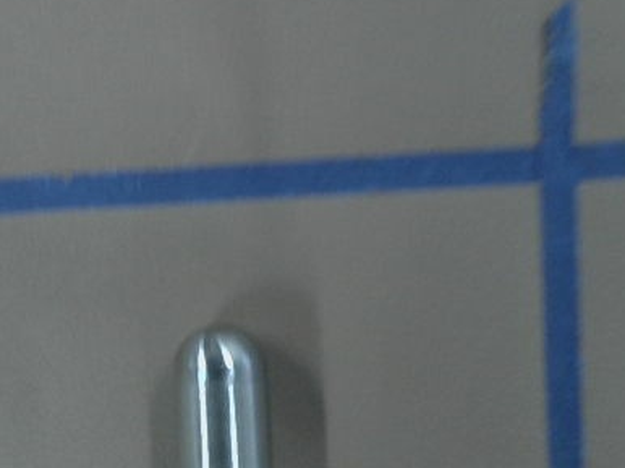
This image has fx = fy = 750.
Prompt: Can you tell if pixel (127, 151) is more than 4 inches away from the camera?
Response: Yes.

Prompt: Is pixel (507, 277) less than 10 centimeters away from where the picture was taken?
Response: No.

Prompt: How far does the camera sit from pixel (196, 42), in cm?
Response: About 22.8 centimeters.

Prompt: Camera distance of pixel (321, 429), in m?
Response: About 0.223 meters.

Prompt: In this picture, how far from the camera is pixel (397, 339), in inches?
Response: About 8.9 inches.

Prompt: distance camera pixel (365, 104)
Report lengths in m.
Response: About 0.227 meters.

